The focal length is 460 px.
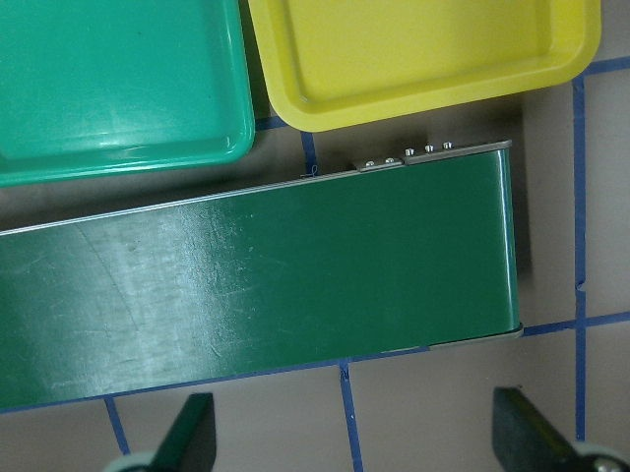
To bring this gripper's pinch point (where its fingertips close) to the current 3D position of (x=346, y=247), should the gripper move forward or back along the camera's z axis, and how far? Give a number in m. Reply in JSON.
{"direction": "forward", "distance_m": 0.193}

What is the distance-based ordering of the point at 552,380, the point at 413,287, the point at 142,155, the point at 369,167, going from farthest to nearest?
the point at 552,380
the point at 142,155
the point at 413,287
the point at 369,167

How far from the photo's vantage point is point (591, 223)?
0.421 meters

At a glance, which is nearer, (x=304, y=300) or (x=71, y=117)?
(x=304, y=300)

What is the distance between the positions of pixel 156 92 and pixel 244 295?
187 millimetres

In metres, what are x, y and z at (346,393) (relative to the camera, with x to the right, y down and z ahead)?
(0.031, 0.161, 0.468)

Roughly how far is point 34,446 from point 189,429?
484mm

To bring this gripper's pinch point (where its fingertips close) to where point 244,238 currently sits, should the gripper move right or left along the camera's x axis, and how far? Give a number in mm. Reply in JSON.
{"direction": "left", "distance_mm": 67}

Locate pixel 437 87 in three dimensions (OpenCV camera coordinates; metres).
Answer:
(0.096, -0.120, 0.367)

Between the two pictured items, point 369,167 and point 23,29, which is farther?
point 23,29

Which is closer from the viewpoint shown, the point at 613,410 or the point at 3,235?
the point at 3,235

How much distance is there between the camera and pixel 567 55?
359mm

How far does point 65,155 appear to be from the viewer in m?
0.398

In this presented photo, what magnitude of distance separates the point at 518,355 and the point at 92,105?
46.1 centimetres

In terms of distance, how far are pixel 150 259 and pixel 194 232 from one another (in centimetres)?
4.2

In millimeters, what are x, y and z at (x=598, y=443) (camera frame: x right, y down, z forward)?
(302, 223, 487)

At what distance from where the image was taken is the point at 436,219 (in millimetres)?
348

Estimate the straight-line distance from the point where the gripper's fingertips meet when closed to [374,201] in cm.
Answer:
20.5

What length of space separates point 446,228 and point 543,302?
0.166m

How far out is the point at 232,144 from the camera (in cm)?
38.0

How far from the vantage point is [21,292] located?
36.2 centimetres

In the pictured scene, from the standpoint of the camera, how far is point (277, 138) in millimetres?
399

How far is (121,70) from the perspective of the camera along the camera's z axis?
1.253 feet

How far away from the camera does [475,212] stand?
347 millimetres

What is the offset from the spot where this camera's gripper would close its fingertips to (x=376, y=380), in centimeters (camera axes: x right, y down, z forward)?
(4.8, 8.8, 30.4)

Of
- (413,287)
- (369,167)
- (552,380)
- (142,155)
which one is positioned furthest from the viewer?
(552,380)

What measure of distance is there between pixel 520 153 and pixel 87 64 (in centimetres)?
37.8
